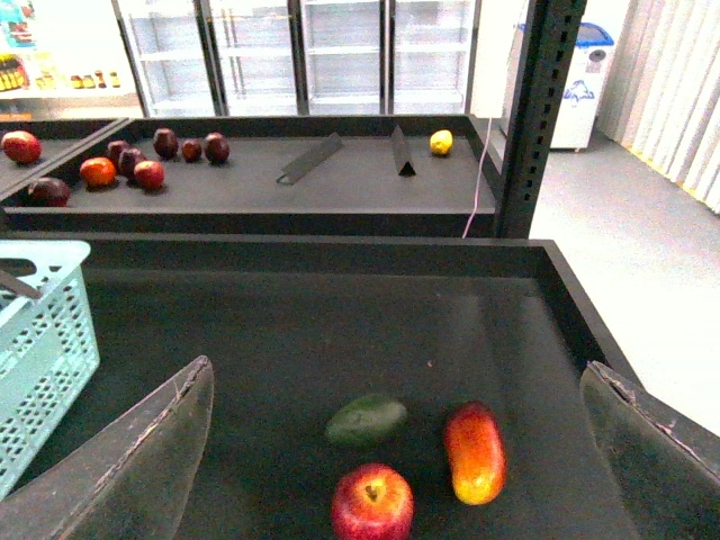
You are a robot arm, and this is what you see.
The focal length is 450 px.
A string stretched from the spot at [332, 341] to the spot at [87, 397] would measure 34.1 cm.
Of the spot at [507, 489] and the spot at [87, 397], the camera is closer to the spot at [507, 489].
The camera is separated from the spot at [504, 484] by 48.9 cm.
